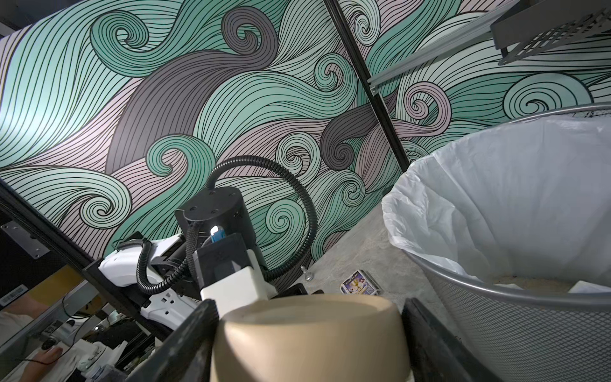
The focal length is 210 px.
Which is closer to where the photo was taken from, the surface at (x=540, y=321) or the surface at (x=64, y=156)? It's the surface at (x=540, y=321).
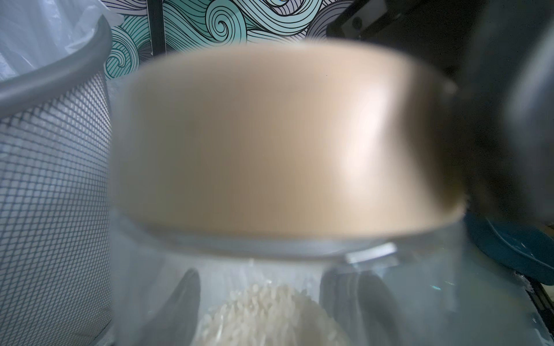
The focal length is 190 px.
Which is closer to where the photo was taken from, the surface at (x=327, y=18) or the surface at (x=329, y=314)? It's the surface at (x=329, y=314).
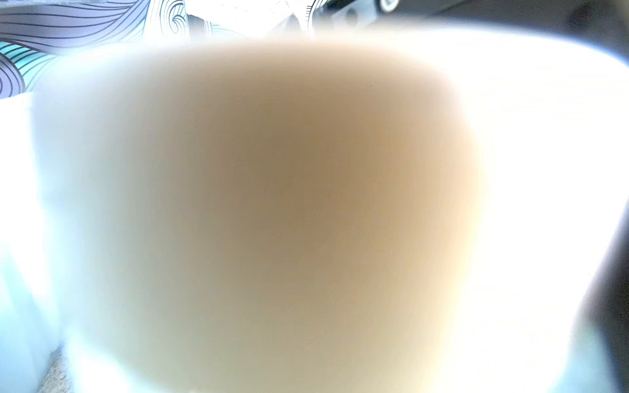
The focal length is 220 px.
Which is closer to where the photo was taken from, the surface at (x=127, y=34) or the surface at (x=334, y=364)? It's the surface at (x=334, y=364).
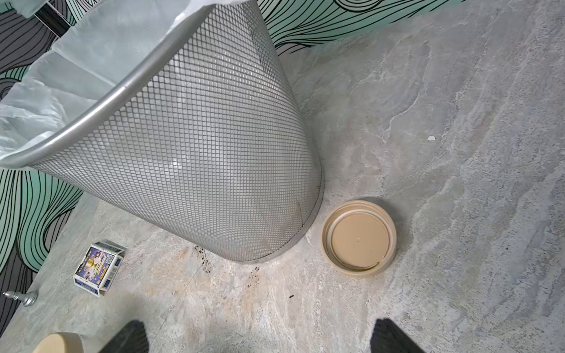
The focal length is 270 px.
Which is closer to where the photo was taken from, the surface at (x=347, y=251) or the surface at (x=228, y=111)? It's the surface at (x=228, y=111).
